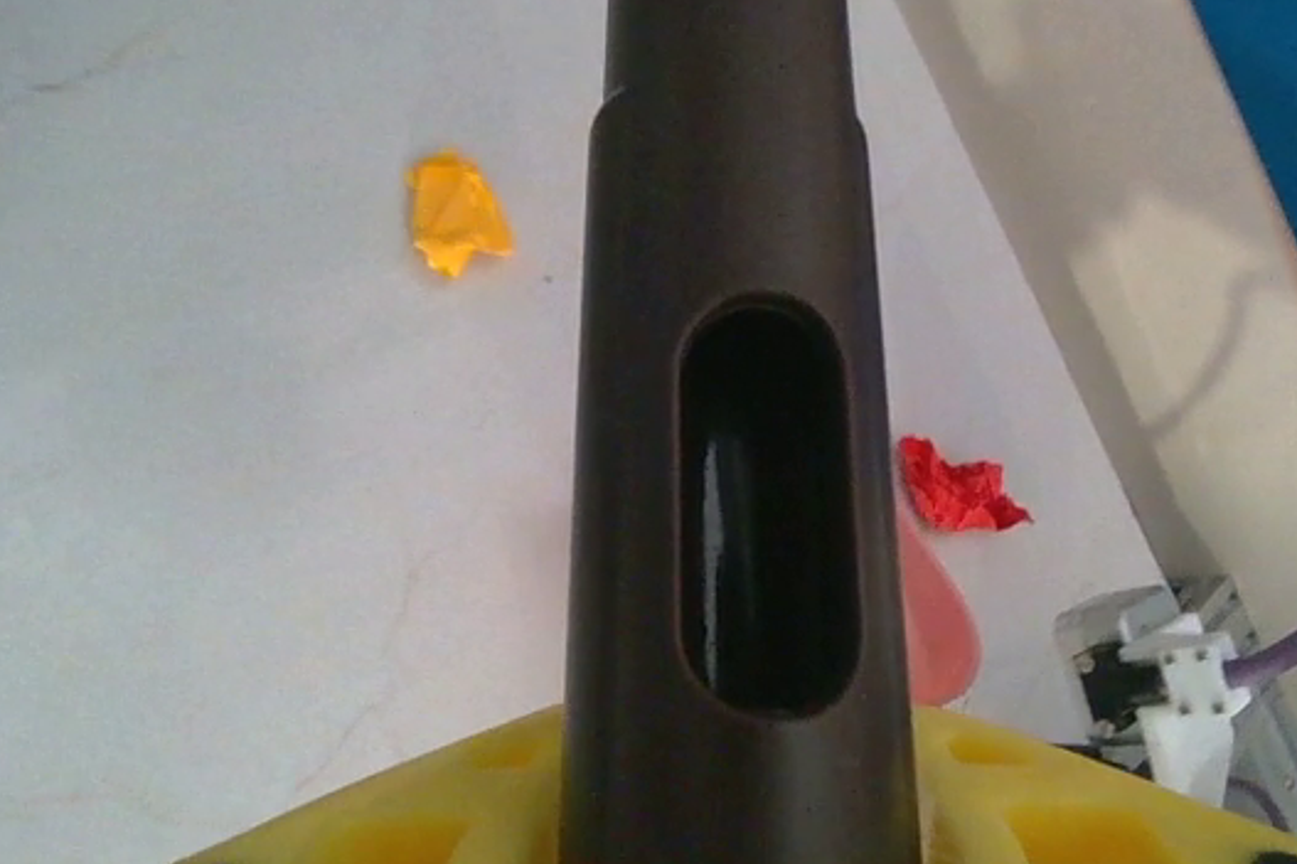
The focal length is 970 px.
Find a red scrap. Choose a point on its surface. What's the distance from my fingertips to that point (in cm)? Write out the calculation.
Where the fingertips would meet: at (746, 757), depth ≈ 9.4 cm
Red scrap: at (951, 496), depth ≈ 49.5 cm
Ahead = object depth - fingertip depth = 49.5 - 9.4 = 40.1 cm
Right of the fingertips ≈ 11.1 cm
Down from the fingertips ≈ 1.5 cm
Straight-line distance = √(ahead² + right² + down²) = √(40.1² + 11.1² + 1.5²) = 41.6 cm
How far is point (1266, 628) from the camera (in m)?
0.645
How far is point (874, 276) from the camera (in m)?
0.077
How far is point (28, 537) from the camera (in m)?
0.298
